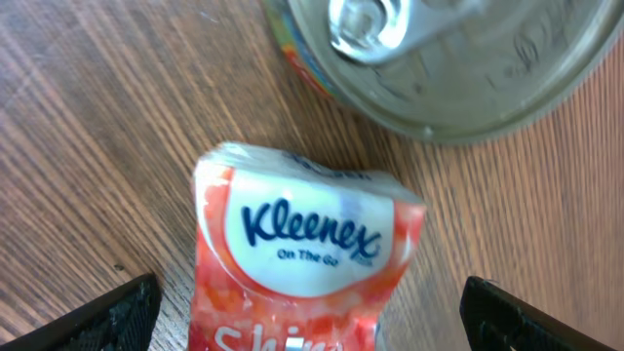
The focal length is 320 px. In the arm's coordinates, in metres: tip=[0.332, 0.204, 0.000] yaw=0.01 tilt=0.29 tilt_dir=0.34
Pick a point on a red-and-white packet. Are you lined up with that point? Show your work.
Red-and-white packet: at (308, 228)
Where the gripper would land: (308, 290)
Gap right in the image ~ -0.005 m
Gap up in the image ~ 0.031 m
Image right, in the arm's axes = (cos(yaw), sin(yaw)) = (cos(0.01), sin(0.01)) = (1.000, 0.010)
Image up, in the arm's axes = (-sin(yaw), cos(yaw)) = (-0.010, 1.000)
Move = gap right * image right + gap up * image up = -0.005 * (1.000, 0.010) + 0.031 * (-0.010, 1.000) = (-0.005, 0.031) m
Target = tip + move = (0.332, 0.204) + (-0.005, 0.031) = (0.327, 0.235) m
Distance to move = sqrt((-0.005)**2 + 0.031**2) = 0.031 m
Lined up (within 0.02 m)? 0.031 >= 0.02, so no
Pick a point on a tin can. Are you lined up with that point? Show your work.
Tin can: at (453, 88)
Where the gripper would land: (308, 290)
Gap right in the image ~ 0.026 m
Gap up in the image ~ 0.059 m
Image right, in the arm's axes = (cos(yaw), sin(yaw)) = (cos(0.01), sin(0.01)) = (1.000, 0.010)
Image up, in the arm's axes = (-sin(yaw), cos(yaw)) = (-0.010, 1.000)
Move = gap right * image right + gap up * image up = 0.026 * (1.000, 0.010) + 0.059 * (-0.010, 1.000) = (0.025, 0.059) m
Target = tip + move = (0.332, 0.204) + (0.025, 0.059) = (0.357, 0.263) m
Distance to move = sqrt(0.025**2 + 0.059**2) = 0.064 m
Lined up (within 0.02 m)? 0.064 >= 0.02, so no
